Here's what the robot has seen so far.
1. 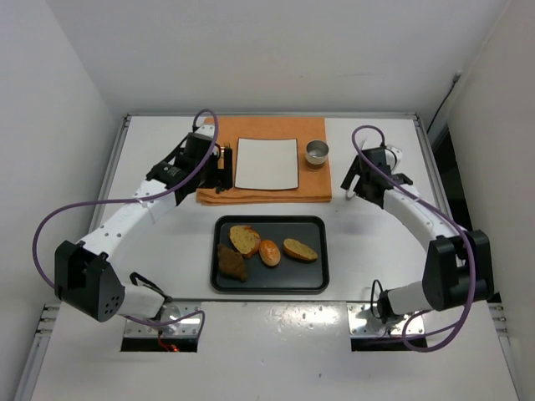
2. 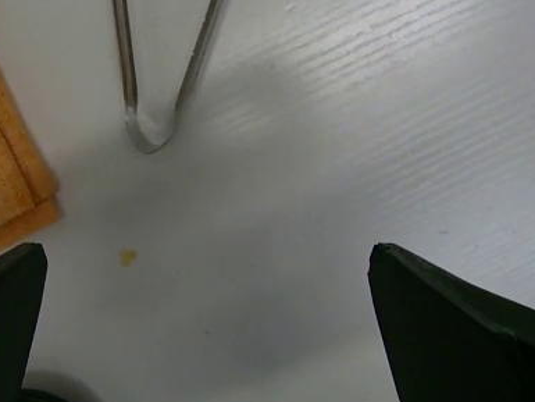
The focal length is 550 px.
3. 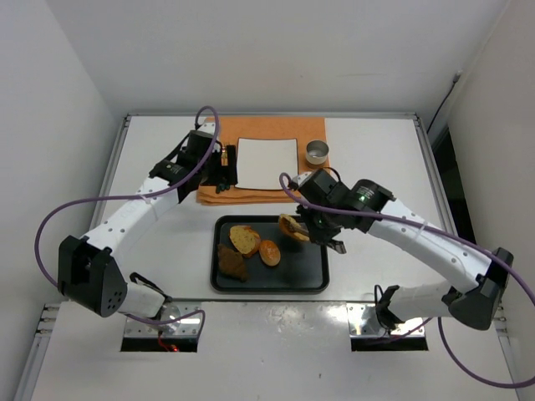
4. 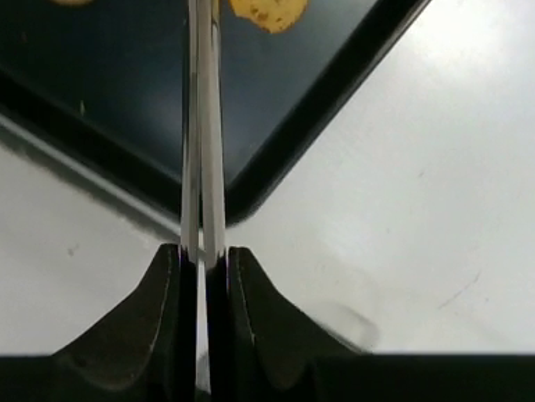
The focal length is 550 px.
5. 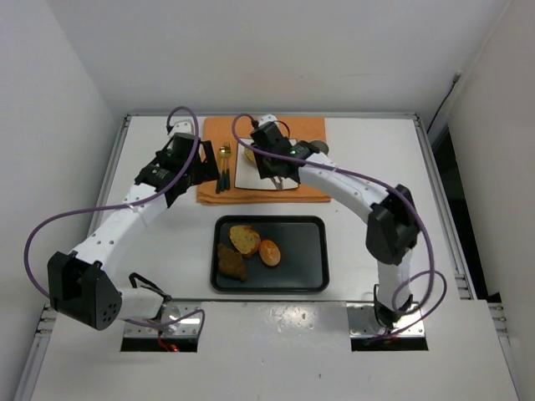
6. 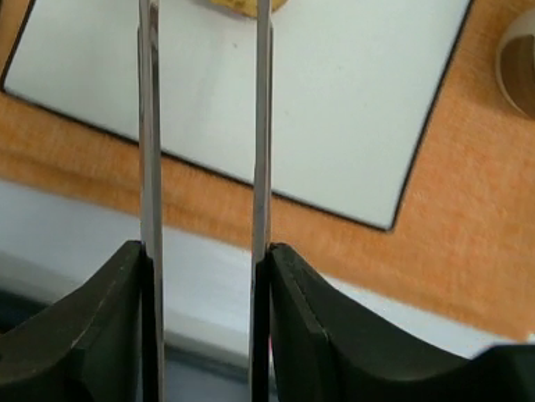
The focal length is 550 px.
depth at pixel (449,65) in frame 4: 32 centimeters
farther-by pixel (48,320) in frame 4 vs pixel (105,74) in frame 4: 7 centimeters
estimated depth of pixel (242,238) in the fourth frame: 36 centimeters
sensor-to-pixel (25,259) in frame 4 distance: 36 centimeters
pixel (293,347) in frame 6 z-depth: 10 centimeters
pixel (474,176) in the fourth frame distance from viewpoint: 35 centimeters
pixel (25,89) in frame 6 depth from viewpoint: 26 centimeters
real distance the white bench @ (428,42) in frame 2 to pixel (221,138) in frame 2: 10 centimeters
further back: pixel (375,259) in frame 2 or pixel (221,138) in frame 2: Pixel (221,138) in frame 2
